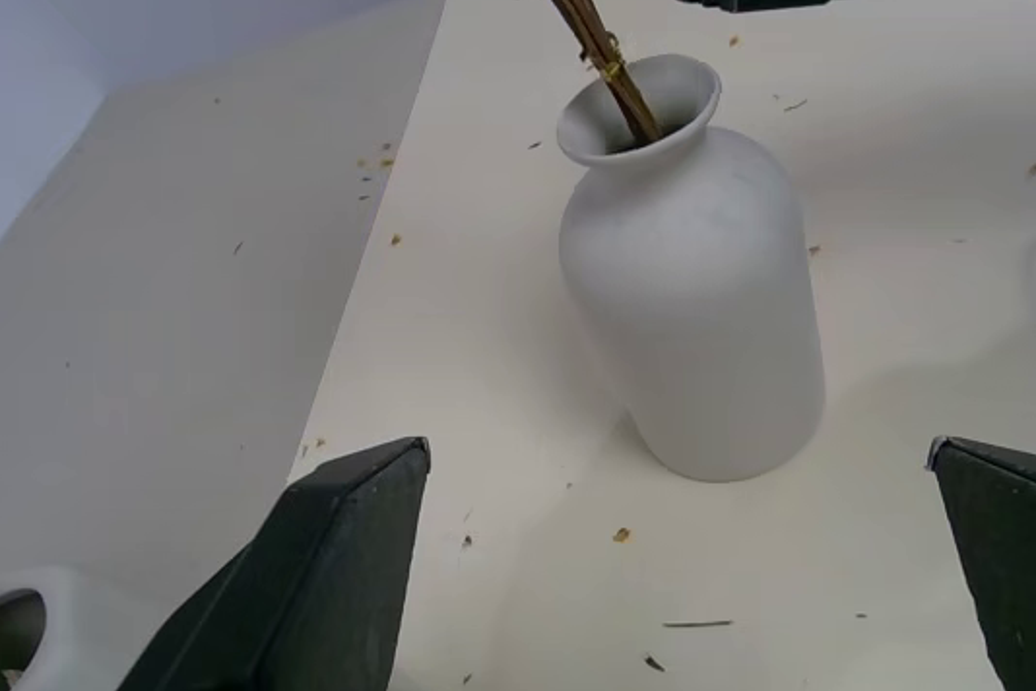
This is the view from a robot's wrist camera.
In reality, the squat white vase is 8 cm wide.
